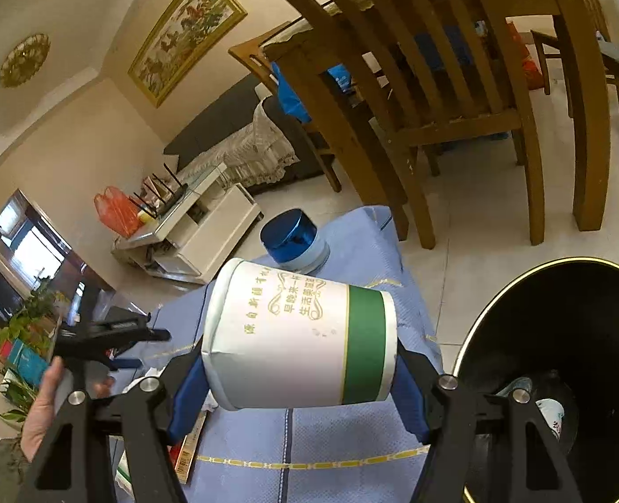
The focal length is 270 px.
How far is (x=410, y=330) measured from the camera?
204 millimetres

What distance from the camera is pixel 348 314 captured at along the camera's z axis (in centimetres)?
10.1

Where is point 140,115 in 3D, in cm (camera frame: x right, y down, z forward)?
(-242.4, -201.7, 307.1)

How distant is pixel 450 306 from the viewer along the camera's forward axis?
0.67 metres

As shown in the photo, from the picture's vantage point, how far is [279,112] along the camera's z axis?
141.2 cm

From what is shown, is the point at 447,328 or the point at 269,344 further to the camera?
the point at 447,328

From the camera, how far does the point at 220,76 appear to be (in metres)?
2.26

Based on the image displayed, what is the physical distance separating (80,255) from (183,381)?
148.18 inches

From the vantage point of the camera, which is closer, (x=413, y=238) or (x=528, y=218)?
(x=528, y=218)

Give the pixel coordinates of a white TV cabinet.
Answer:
[193, 233]

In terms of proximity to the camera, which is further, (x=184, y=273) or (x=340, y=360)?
(x=184, y=273)

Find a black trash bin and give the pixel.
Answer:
(569,363)

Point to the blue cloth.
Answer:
[339, 495]

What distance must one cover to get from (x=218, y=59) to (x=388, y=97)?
241.1 centimetres

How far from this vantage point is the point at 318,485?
142 millimetres

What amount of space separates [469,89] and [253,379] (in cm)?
63.5

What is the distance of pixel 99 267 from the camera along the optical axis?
107.95 inches

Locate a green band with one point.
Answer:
(365,346)

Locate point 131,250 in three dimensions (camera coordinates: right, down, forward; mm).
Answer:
(-1541, -21, 2020)

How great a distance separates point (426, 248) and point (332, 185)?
698 mm

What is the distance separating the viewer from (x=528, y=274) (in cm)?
19.3
